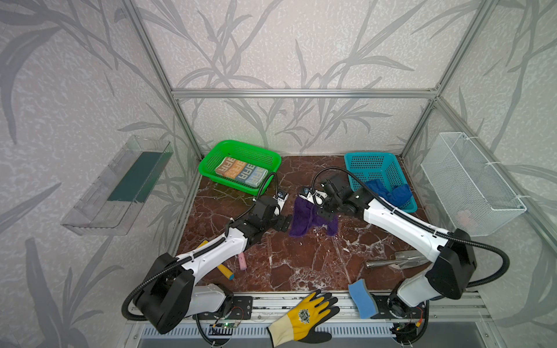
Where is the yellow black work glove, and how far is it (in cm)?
(301, 324), 70.4 cm
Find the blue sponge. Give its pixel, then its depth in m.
(365, 302), 0.731 m
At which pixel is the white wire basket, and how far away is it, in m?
(478, 193), 0.634 m
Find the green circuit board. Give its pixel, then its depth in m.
(216, 329), 0.737 m
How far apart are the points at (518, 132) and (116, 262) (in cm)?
133.4
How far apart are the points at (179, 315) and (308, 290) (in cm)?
48.2
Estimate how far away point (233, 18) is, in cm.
77.0
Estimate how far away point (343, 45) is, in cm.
84.2
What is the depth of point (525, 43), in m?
0.631
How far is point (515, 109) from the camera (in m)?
0.656
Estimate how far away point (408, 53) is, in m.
0.868
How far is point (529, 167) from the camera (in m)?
0.618
